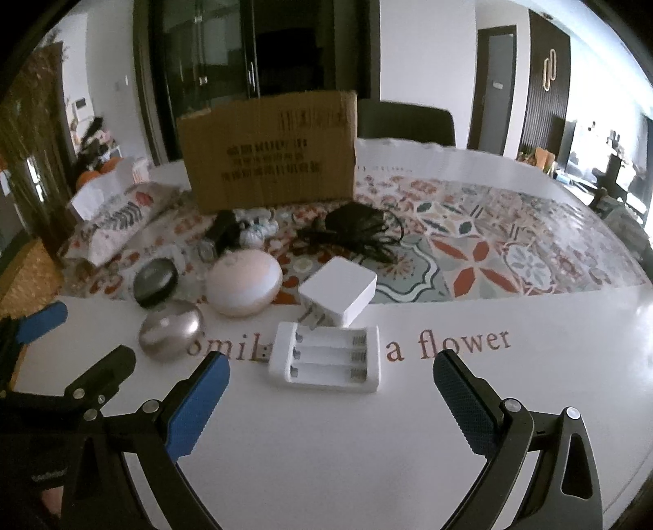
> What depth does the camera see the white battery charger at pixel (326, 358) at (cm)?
about 17.1 centimeters
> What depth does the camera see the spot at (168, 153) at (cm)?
about 138.8 centimeters
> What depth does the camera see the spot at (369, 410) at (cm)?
about 14.7 centimeters
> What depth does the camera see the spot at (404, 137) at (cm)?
about 74.1 centimeters
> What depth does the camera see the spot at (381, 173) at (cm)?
about 42.1 centimeters
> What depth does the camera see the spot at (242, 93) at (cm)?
about 117.2 centimeters
